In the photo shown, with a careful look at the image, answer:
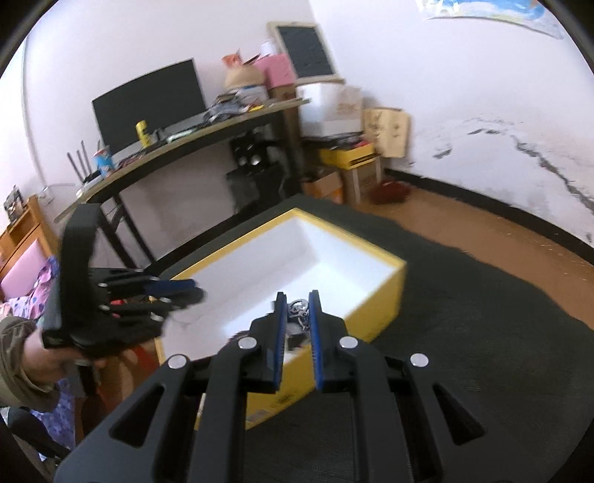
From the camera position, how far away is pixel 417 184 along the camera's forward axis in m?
1.499

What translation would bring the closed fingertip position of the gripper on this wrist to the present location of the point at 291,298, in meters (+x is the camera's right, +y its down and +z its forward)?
(-0.014, 0.061, 0.266)

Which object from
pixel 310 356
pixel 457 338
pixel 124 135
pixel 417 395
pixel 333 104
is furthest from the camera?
pixel 333 104

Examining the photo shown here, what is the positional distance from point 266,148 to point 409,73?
1079 mm

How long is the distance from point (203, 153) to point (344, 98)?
0.934 meters

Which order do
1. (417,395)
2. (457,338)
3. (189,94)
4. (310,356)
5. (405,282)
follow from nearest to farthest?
(417,395) < (310,356) < (457,338) < (405,282) < (189,94)

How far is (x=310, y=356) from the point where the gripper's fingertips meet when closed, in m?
0.107

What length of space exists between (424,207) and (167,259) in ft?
5.618

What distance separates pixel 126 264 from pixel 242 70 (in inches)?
44.91

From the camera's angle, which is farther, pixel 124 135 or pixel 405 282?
pixel 124 135

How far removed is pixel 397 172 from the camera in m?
1.601

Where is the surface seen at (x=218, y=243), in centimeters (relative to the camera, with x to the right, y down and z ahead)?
(-22.1, 0.0, 60.7)

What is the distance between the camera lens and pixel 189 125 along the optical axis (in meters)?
1.075

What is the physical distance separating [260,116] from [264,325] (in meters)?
0.975

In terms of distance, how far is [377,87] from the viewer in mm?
1293

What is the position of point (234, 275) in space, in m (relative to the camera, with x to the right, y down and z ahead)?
(-0.118, 0.058, 0.405)

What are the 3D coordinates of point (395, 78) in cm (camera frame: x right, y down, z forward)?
(65.5, -111.9, 113.7)

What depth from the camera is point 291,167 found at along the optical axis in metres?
1.071

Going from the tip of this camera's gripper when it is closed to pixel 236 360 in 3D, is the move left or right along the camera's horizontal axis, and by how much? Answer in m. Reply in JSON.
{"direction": "left", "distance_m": 0.021}

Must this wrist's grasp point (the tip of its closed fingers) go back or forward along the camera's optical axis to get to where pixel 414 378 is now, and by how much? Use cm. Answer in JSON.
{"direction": "back", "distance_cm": 7.3}

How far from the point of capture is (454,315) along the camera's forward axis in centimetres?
28.2

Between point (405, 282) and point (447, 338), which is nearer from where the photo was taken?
point (447, 338)

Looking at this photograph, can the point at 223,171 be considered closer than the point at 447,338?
No

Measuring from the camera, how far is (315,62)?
4.340 ft

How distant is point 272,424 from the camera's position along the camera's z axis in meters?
0.222

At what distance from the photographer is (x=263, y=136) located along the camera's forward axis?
1108 millimetres

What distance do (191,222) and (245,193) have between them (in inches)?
16.96
